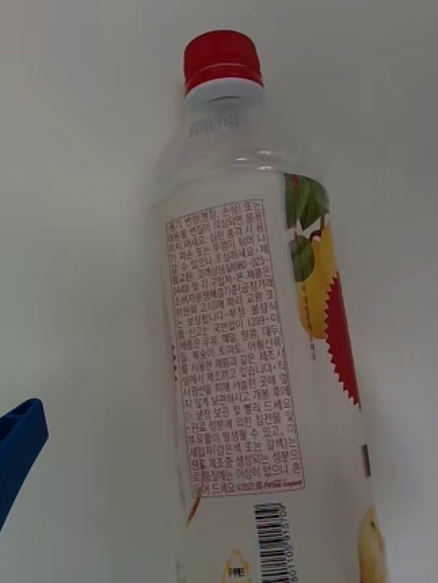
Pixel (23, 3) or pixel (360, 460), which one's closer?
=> Pixel (360, 460)
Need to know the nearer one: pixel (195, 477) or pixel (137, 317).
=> Pixel (195, 477)
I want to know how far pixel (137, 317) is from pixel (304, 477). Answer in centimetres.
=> 10.7 centimetres
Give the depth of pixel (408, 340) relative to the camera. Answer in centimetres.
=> 21.7 centimetres
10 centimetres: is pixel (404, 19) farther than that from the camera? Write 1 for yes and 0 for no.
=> 1
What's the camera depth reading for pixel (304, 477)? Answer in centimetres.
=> 15.6 centimetres
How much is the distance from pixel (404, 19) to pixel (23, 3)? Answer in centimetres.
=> 18.9 centimetres
